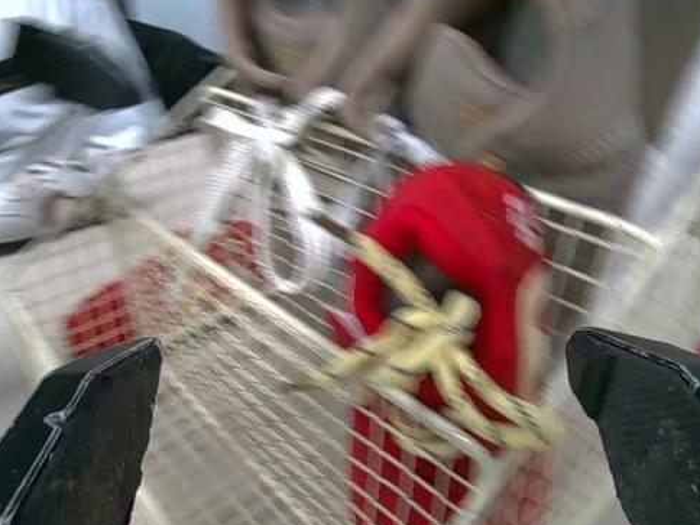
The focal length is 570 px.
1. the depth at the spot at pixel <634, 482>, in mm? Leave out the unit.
83
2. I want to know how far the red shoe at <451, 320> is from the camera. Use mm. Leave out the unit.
143
